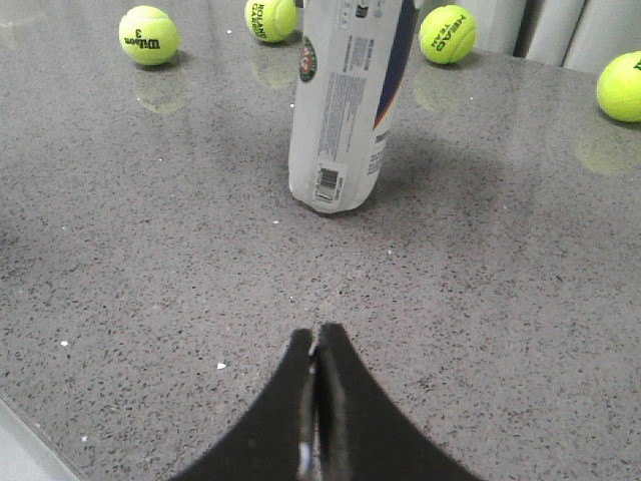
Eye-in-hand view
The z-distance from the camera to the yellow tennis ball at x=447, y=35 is 0.574 meters.
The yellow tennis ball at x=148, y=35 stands 0.056 meters high.
